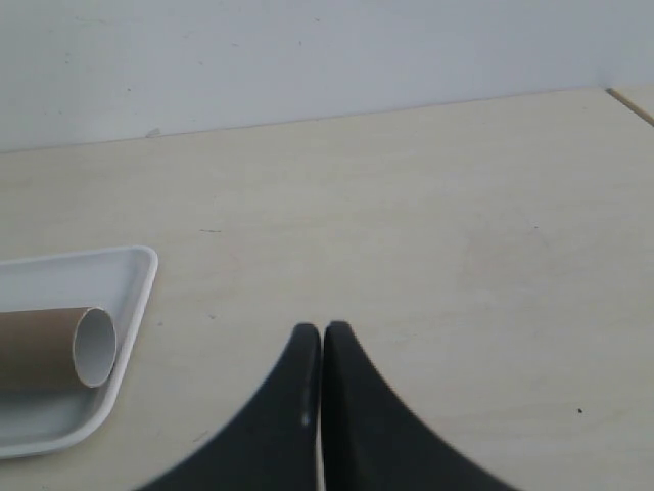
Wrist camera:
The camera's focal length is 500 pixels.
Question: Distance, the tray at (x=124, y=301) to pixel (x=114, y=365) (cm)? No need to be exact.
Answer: My estimate is 7 cm.

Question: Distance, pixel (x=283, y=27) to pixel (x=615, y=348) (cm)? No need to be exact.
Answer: My estimate is 47 cm.

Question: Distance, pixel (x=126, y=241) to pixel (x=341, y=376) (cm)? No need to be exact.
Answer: My estimate is 43 cm.

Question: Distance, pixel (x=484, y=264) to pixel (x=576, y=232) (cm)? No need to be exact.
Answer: My estimate is 9 cm.

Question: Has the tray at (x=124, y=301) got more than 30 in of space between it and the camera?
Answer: nope

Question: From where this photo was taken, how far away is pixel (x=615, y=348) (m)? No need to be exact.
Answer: Close to 0.32 m.

